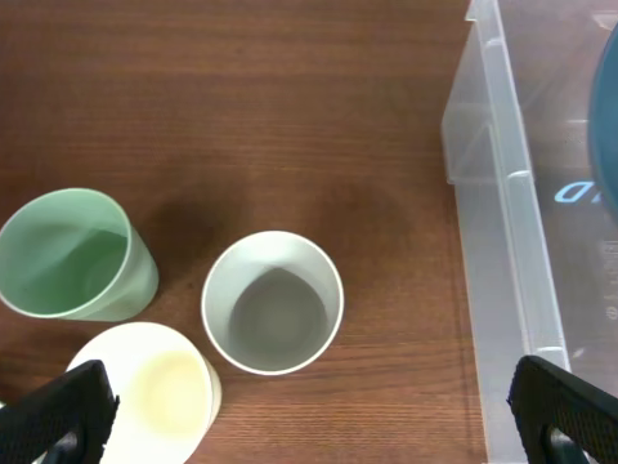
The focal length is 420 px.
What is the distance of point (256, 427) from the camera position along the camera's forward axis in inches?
11.09

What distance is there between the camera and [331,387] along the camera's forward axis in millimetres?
290

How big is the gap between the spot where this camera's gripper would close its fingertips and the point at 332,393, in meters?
0.21

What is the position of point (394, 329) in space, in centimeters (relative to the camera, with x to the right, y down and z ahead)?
(6.2, 7.1, 30.4)

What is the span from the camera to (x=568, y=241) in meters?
0.32

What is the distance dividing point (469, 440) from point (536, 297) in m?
0.14

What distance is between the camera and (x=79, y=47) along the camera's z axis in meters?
0.40

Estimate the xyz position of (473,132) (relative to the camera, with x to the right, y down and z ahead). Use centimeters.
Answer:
(11.1, -6.8, 28.2)

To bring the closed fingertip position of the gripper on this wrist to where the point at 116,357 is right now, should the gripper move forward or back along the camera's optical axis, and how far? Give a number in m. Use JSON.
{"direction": "forward", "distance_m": 0.148}

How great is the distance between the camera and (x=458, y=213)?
0.33m

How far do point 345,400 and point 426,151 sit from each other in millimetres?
212

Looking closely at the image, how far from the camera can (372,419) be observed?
28.2cm

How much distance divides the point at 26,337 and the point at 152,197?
0.14 m

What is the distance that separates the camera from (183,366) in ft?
0.94

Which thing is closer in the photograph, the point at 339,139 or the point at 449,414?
the point at 449,414

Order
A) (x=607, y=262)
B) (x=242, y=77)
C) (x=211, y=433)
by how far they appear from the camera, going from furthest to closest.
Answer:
(x=242, y=77), (x=607, y=262), (x=211, y=433)

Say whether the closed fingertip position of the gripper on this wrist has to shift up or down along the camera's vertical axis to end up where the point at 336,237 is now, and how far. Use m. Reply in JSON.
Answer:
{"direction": "up", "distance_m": 0.029}

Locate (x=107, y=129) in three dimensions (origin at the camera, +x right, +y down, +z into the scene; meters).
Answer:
(-0.178, -0.090, 0.370)

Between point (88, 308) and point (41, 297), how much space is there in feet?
0.18

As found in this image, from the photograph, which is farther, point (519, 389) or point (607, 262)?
point (607, 262)

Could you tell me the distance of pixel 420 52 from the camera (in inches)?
15.61

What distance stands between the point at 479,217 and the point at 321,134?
152 mm

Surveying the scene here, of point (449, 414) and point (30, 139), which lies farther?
point (30, 139)

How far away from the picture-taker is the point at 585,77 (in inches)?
12.47

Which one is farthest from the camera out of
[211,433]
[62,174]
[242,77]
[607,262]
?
[242,77]

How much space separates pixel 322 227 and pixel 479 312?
13.2 centimetres

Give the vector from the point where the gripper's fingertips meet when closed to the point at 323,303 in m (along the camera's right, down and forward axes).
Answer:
(0.009, 0.015, 0.189)
